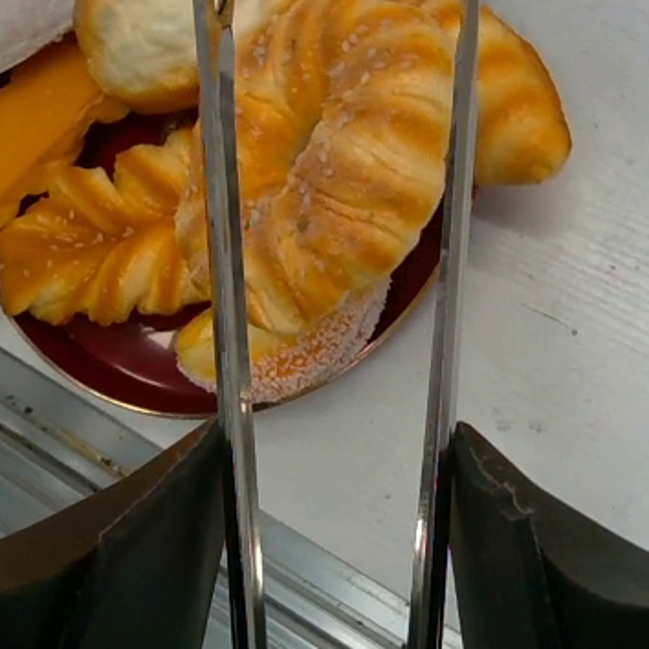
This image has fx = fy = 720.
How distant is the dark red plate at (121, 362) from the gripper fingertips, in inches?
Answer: 11.2 in
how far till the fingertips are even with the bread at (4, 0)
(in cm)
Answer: 27.0 cm
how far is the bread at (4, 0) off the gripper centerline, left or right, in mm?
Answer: left 173 mm
